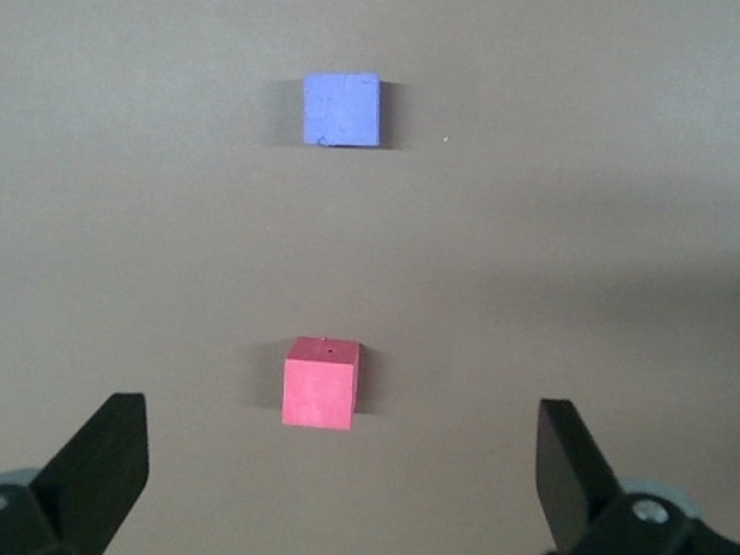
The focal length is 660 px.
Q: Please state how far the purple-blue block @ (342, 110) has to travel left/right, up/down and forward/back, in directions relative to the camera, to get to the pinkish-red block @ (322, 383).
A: Left: 0.02 meters, then down: 0.23 meters, then forward: 0.02 meters.
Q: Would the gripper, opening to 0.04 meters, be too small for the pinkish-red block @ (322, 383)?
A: Yep.
